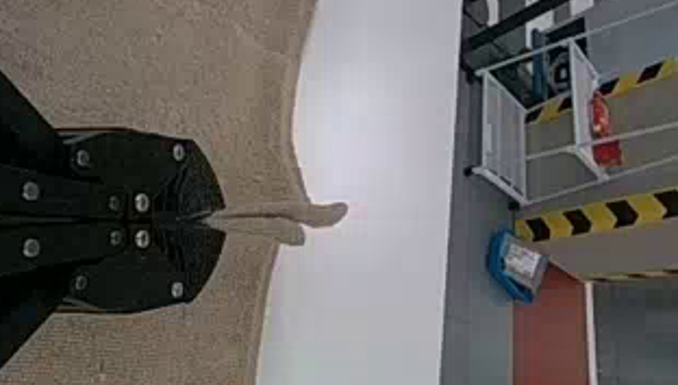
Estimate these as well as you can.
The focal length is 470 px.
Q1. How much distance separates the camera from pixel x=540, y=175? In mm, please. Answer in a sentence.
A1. The depth of pixel x=540, y=175 is 2188 millimetres.

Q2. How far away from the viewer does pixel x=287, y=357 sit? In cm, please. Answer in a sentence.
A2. The distance from the camera to pixel x=287, y=357 is 31.2 centimetres.

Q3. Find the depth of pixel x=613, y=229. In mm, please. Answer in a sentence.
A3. Pixel x=613, y=229 lies at roughly 1947 millimetres from the camera.

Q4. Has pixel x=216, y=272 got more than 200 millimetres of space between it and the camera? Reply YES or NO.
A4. YES.

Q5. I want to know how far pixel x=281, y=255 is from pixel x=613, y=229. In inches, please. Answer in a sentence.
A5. distance from pixel x=281, y=255 to pixel x=613, y=229 is roughly 80.4 inches

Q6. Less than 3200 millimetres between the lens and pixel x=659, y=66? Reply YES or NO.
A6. YES.

